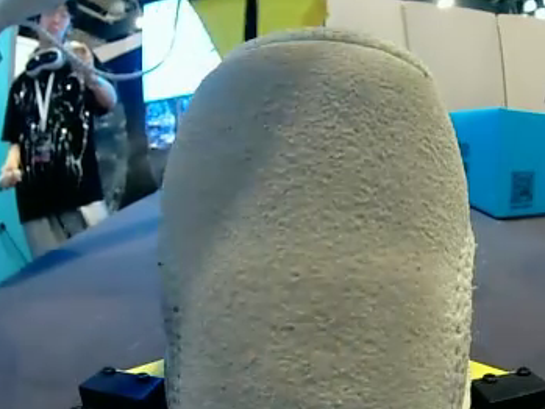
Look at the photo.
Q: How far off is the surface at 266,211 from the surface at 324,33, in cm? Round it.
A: Estimated: 4 cm.
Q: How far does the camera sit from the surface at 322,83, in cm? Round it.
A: The surface at 322,83 sits about 6 cm away.
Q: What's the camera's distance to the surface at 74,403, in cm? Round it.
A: 13 cm.
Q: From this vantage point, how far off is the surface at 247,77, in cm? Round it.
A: The camera is 7 cm from the surface at 247,77.
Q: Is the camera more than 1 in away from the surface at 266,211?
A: Yes
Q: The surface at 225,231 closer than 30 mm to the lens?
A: No
